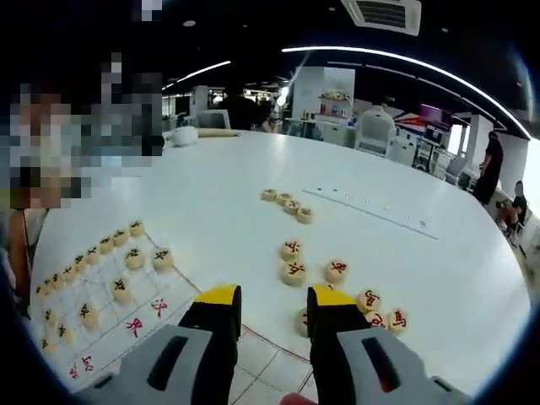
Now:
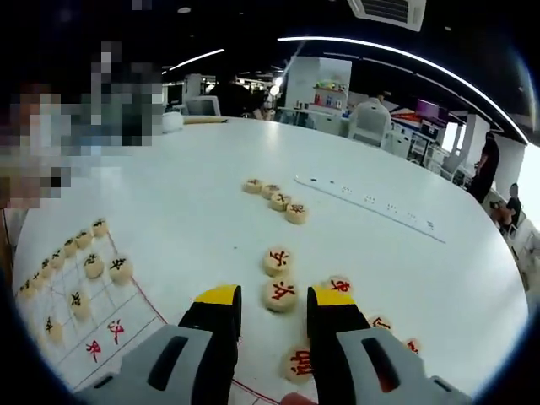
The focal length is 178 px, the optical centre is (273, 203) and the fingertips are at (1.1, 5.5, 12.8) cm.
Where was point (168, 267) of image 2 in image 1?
[205, 257]
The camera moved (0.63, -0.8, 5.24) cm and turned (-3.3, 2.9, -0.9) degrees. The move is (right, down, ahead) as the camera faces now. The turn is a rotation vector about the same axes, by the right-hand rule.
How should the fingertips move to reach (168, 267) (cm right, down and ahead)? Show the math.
Same point in image 1: (205, 257)
Lens distortion: too large to triangulate
Estimated depth ≈ 13.4 cm
Right of the camera ≈ -9.6 cm
Down from the camera ≈ 5.8 cm
From the fingertips = (right, down, depth) - fingertips = (-9.6, 5.8, 13.4) - (1.1, 5.5, 12.8) = (-10.7, 0.3, 0.6) cm
Between the fingers? no
